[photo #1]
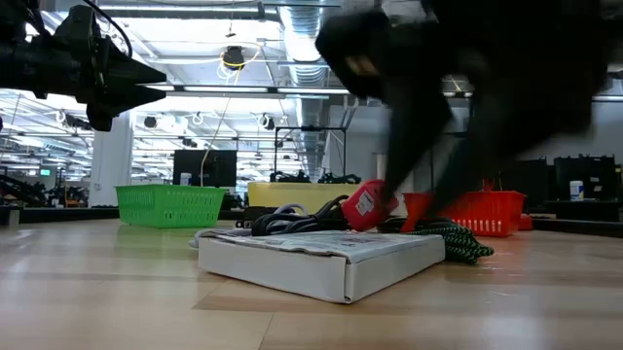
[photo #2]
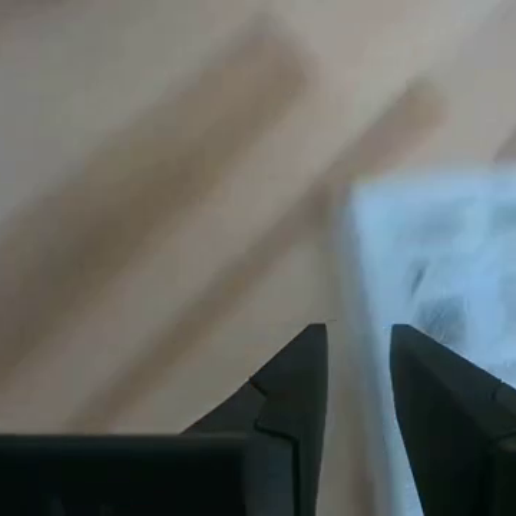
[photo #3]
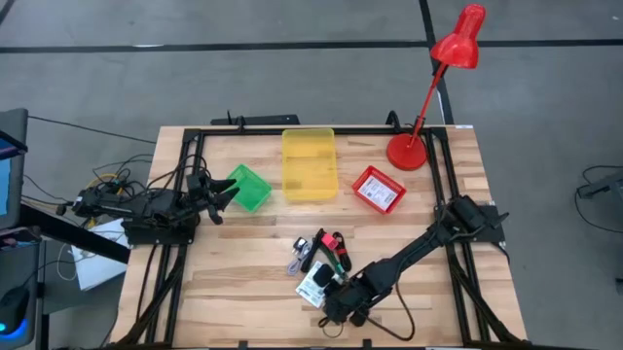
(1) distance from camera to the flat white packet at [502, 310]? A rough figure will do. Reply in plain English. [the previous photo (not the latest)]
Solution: About 5 in from the camera.
